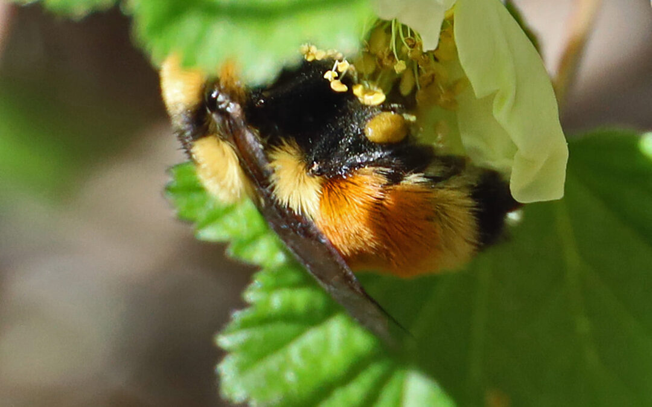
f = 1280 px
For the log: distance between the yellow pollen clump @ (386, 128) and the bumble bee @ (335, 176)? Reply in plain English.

Taking depth into account, the yellow pollen clump @ (386, 128) and the bumble bee @ (335, 176) are 0.3 centimeters apart.

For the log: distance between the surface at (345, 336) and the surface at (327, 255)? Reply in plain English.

Taking depth into account, the surface at (345, 336) and the surface at (327, 255) are 1.9 centimeters apart.

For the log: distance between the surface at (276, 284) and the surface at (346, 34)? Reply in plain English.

Taking depth into account, the surface at (276, 284) and the surface at (346, 34) are 2.5 centimeters apart.

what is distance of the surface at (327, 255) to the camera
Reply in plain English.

Seen from the camera, the surface at (327, 255) lies at a depth of 5.3 centimeters.

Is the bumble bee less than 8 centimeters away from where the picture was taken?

yes

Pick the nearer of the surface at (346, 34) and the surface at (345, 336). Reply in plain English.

Comparing the surface at (346, 34) with the surface at (345, 336), the nearer to the camera is the surface at (346, 34).

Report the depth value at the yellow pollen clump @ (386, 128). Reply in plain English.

Along the camera's viewing axis, the yellow pollen clump @ (386, 128) is 5.5 centimeters out.

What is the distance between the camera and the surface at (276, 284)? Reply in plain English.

The image puts the surface at (276, 284) at a depth of 7.1 centimeters.

